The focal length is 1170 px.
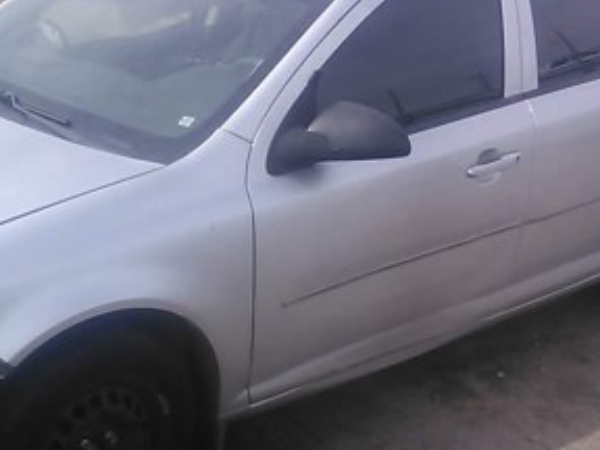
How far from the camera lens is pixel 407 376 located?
14.6 ft

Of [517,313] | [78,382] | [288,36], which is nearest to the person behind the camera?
[78,382]

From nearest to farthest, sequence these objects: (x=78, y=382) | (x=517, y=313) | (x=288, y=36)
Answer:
(x=78, y=382)
(x=288, y=36)
(x=517, y=313)

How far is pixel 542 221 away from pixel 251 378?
1390 mm

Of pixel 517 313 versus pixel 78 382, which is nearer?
pixel 78 382

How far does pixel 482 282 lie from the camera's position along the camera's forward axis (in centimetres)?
407

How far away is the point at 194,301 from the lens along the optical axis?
3.08 metres

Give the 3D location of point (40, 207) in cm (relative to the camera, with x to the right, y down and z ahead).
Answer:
(-65, -5, 290)

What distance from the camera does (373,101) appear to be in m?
3.63

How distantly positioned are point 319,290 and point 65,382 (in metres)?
0.90

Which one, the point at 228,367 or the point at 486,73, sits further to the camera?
the point at 486,73

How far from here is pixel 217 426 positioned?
336 cm

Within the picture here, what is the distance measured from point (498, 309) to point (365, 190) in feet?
3.13

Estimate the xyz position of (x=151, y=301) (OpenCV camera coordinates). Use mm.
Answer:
(-378, 193, 2959)

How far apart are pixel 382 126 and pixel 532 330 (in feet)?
6.31

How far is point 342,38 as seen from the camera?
140 inches

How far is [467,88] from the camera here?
3939mm

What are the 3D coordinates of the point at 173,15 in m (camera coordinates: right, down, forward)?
(-0.41, -0.67, 3.77)

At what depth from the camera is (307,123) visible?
340 centimetres

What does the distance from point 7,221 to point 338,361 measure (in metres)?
1.24

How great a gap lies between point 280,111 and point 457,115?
754 mm

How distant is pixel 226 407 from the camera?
3333mm
